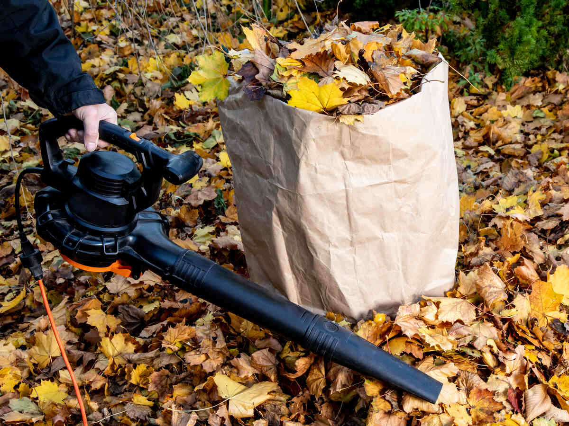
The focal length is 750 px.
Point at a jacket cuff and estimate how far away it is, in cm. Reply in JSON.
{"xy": [73, 96], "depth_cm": 156.5}
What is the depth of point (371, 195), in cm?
147.8
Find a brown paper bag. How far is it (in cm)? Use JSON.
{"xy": [346, 200], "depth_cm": 147.8}
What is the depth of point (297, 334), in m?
1.509
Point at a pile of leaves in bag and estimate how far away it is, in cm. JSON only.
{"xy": [324, 68], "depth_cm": 147.1}
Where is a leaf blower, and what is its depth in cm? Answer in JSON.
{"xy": [142, 244], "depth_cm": 154.5}
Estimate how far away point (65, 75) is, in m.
1.594
